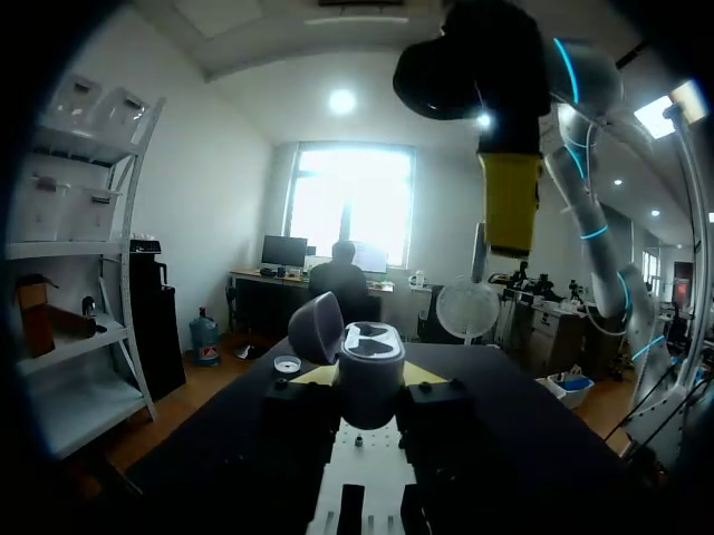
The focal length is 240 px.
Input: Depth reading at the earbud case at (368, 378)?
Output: About 0.08 m
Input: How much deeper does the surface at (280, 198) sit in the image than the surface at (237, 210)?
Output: About 0.60 m
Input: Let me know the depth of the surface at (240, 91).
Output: About 1.56 m
